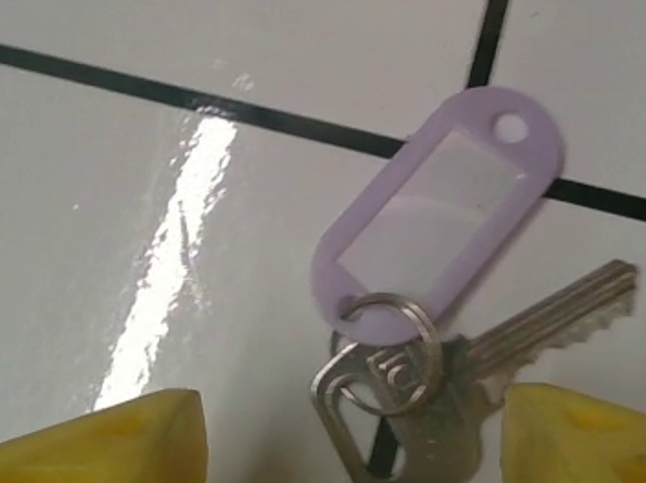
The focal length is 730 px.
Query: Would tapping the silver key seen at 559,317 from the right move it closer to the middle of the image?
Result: yes
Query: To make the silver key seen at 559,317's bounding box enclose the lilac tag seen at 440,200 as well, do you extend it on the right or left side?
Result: left
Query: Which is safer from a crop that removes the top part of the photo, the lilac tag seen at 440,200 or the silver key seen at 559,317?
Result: the silver key
